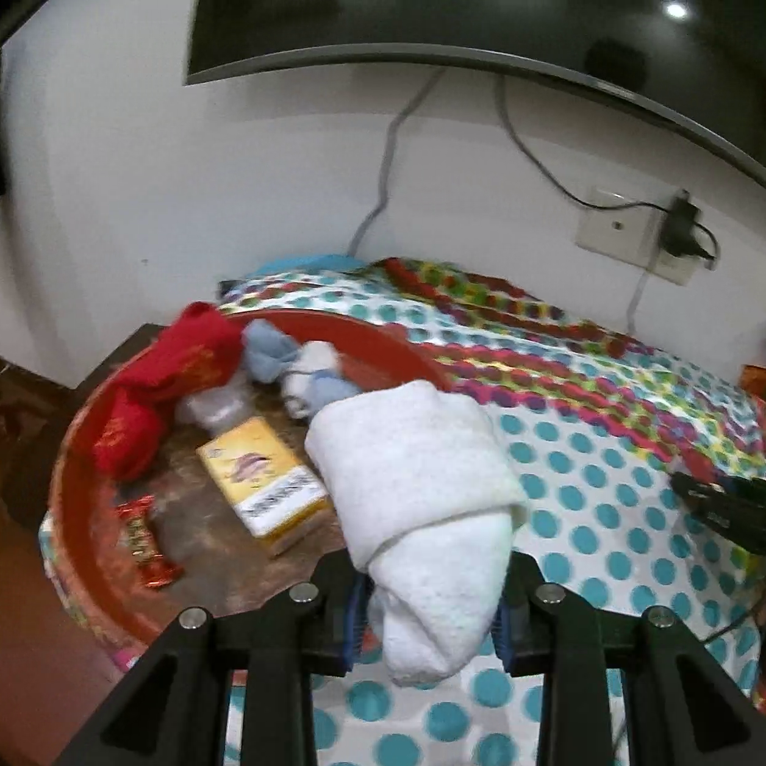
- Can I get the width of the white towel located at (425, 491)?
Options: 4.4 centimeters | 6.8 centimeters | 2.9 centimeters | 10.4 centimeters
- 4.4 centimeters
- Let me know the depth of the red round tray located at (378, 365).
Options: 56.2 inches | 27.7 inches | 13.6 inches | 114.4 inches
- 13.6 inches
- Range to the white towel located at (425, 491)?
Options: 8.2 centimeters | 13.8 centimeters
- 8.2 centimeters
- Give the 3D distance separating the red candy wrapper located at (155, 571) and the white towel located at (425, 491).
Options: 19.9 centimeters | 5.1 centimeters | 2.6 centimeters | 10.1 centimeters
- 19.9 centimeters
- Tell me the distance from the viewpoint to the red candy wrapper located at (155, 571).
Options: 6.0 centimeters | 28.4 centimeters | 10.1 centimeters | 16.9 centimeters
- 16.9 centimeters
